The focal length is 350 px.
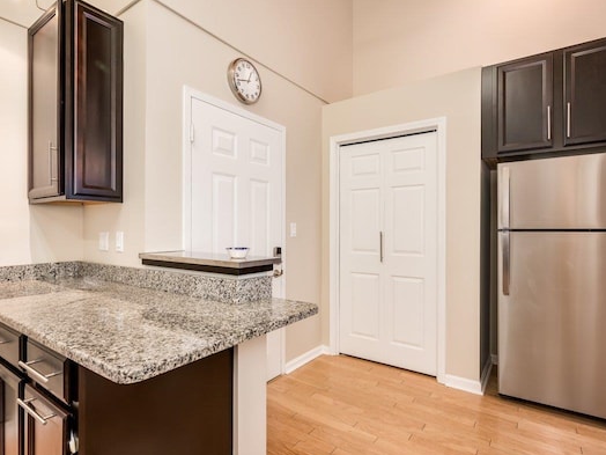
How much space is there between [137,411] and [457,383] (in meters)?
2.47

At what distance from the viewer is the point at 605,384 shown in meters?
2.23

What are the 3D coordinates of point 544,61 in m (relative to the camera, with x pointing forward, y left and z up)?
(2.42, -1.66, 1.14)

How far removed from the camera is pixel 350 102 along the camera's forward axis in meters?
3.29

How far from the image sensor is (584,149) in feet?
7.79

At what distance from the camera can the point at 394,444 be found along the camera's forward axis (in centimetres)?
204

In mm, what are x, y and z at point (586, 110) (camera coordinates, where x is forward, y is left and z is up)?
(2289, -1841, 759)

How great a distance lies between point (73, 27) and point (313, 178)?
213 centimetres

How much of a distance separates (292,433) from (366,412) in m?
0.56

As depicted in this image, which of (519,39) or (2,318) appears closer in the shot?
(2,318)

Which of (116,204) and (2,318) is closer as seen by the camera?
(2,318)

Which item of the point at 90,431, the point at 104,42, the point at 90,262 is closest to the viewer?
the point at 90,431

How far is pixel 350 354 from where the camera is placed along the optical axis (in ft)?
11.1

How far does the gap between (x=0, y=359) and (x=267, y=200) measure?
1.84m

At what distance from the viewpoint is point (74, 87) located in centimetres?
177

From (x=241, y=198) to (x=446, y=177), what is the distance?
5.35 feet

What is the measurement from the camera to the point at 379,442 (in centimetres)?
205

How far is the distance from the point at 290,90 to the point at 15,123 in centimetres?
200

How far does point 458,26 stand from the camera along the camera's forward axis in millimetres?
3421

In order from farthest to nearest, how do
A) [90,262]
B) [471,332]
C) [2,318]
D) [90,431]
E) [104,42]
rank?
[471,332] → [90,262] → [104,42] → [2,318] → [90,431]

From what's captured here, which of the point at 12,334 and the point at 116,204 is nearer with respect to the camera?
the point at 12,334

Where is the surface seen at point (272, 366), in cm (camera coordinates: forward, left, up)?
(283, 25, -113)

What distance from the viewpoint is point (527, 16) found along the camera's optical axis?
3103 mm
